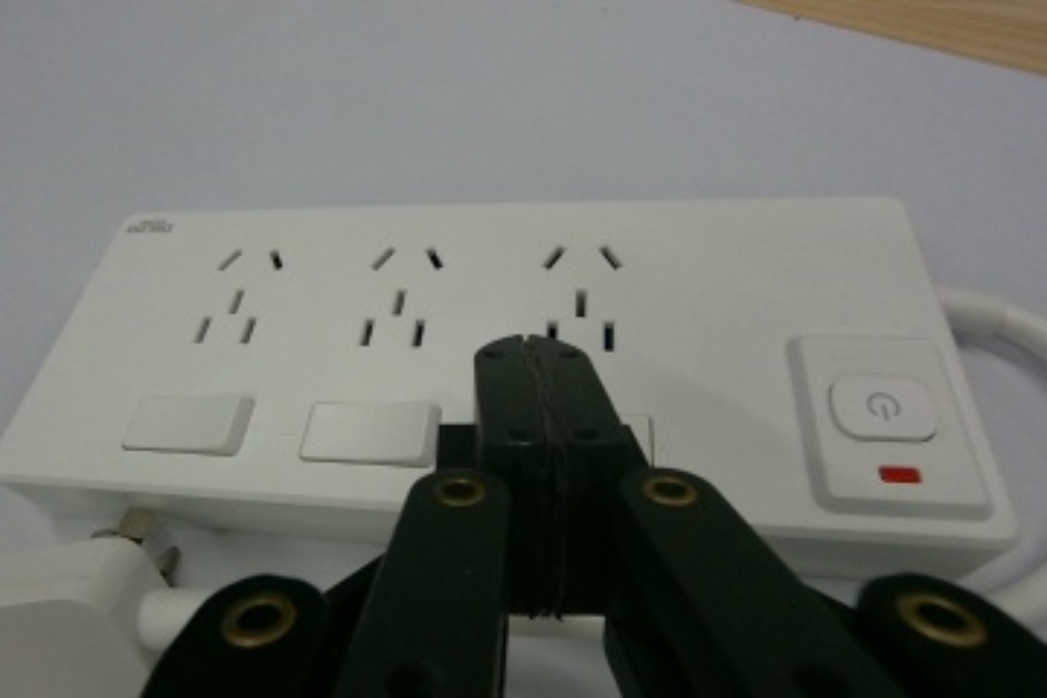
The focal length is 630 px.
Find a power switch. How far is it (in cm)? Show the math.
Pixel: (885, 417)
Edge pixels: (833, 408), (935, 408)
Size in the image = 935 - 833 = 102 px
True size ≈ 1.8 cm
Depth = focal length * true size / size in the image = 630 * 1.8 / 102 = 11.1 cm
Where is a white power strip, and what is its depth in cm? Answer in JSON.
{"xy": [478, 289], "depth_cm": 15.4}
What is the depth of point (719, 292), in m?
0.144
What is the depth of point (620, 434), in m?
0.078
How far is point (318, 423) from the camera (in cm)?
13.9
